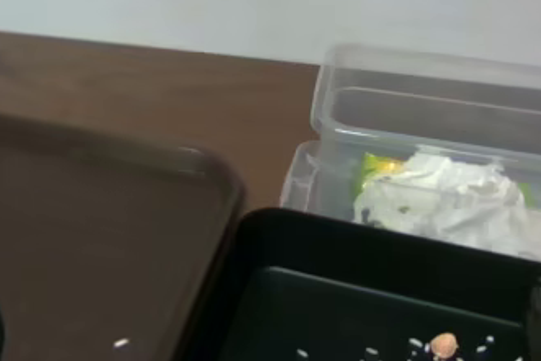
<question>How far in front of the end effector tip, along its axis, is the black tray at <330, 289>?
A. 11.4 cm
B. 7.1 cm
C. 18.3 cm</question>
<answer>C.</answer>
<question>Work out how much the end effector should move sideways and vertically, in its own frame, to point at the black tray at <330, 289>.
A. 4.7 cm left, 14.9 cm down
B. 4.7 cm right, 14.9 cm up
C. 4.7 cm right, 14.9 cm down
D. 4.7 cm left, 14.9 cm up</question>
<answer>C.</answer>
